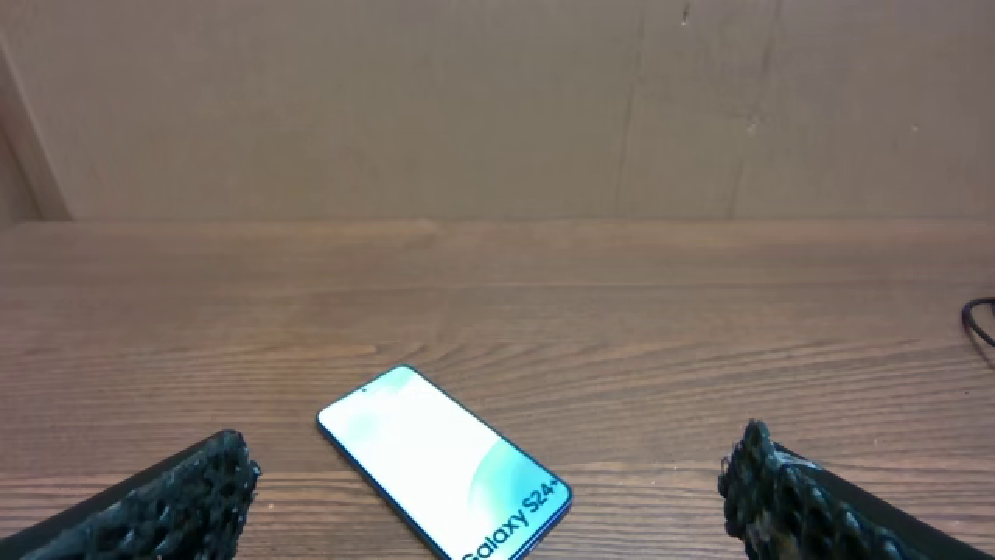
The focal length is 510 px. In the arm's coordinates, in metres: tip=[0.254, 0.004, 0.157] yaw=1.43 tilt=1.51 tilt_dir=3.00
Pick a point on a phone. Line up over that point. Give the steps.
Phone: at (474, 495)
Where the gripper would land: below the picture
Offset right in the picture ≈ -0.008 m
Offset up in the picture ≈ 0.113 m
Picture right, in the arm's axes = (cos(yaw), sin(yaw)) = (cos(1.43), sin(1.43)) = (0.140, 0.990)
Picture up, in the arm's axes = (-sin(yaw), cos(yaw)) = (-0.990, 0.140)
Move = offset right · picture right + offset up · picture up = -0.008 · (0.140, 0.990) + 0.113 · (-0.990, 0.140) = (-0.113, 0.008) m
Target = tip + move = (0.254, 0.004) + (-0.113, 0.008) = (0.141, 0.012) m
Distance to move = √((-0.113)² + 0.008²) = 0.113 m
Lined up before moving (within 0.02 m)? 0.113 ≥ 0.02, so no
